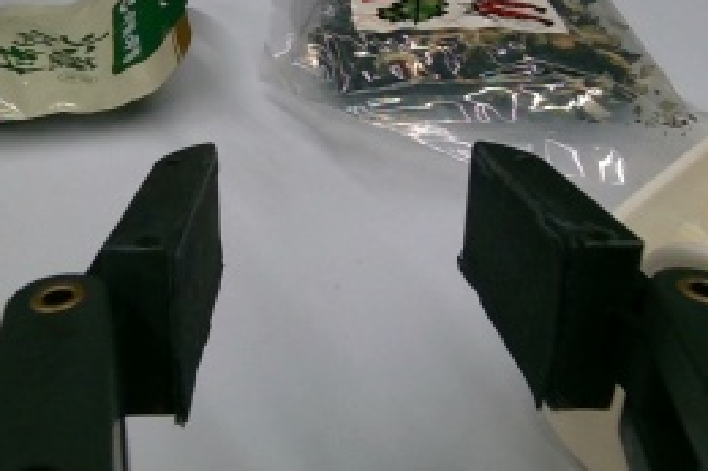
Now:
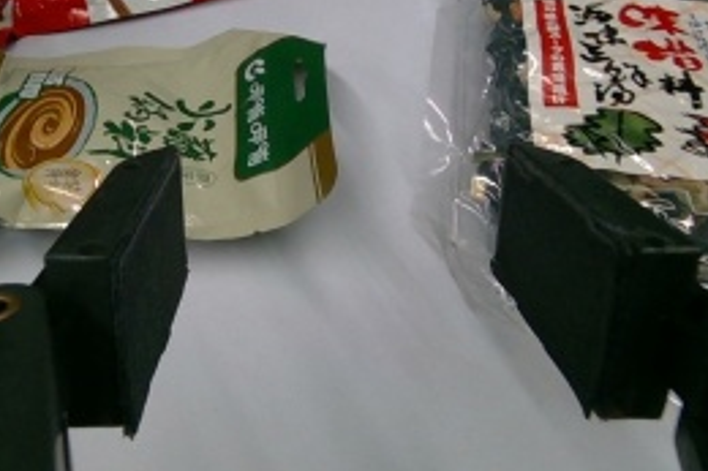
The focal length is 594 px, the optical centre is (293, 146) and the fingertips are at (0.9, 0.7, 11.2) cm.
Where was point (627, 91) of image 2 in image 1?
out of view
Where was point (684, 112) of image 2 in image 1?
out of view
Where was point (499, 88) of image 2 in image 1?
out of view
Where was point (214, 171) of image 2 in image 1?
[95, 75]
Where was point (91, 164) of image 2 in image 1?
out of view
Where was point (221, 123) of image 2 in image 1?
[101, 45]
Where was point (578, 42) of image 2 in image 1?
out of view
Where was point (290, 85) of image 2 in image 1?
[155, 2]
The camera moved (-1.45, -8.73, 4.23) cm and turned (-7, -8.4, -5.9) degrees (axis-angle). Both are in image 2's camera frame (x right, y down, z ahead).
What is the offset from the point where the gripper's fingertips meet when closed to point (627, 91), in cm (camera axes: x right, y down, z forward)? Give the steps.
Match in image 1: out of view, so can't triangulate
Estimated depth ~ 23.9 cm
Right of the camera ~ 13.6 cm
Down from the camera ~ -2.3 cm
From the fingertips = (right, down, depth) - fingertips = (13.6, -2.3, 23.9) - (0.9, 0.7, 11.2) = (12.7, -3.0, 12.7) cm
If I closed now, would that point be between the fingertips? no
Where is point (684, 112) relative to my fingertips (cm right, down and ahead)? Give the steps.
Match in image 1: out of view, so can't triangulate
Estimated depth ~ 23.0 cm
Right of the camera ~ 15.3 cm
Down from the camera ~ -1.3 cm
From the fingertips = (right, down, depth) - fingertips = (15.3, -1.3, 23.0) - (0.9, 0.7, 11.2) = (14.4, -2.0, 11.8) cm
If I closed now, would that point be between the fingertips? no
